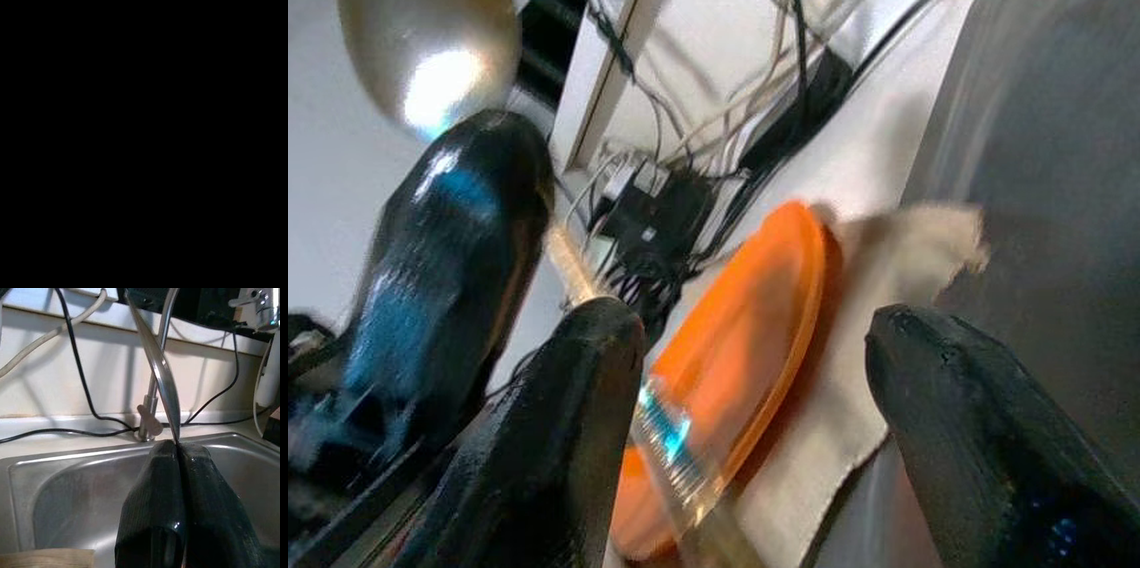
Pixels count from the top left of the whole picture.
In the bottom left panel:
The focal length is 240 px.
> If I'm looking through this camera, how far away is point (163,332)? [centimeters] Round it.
41
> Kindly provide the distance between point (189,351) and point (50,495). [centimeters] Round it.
42
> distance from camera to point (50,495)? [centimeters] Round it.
32
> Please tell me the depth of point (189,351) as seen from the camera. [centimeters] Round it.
55
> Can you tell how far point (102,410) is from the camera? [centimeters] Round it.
49
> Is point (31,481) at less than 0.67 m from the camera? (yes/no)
Yes.
